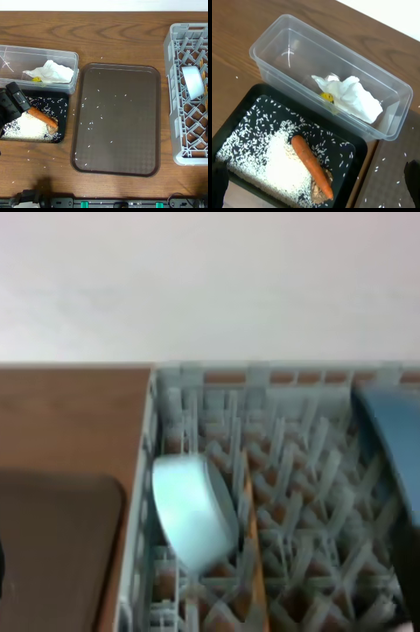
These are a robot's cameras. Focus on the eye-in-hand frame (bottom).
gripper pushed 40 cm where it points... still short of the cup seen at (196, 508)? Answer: No.
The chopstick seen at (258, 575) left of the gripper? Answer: No.
